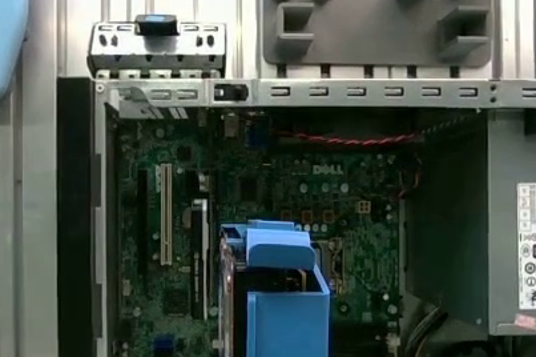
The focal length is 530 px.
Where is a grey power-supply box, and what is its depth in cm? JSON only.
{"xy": [535, 232], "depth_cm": 32.1}
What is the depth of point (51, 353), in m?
0.470
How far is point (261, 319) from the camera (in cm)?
12.4
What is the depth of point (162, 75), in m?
0.348
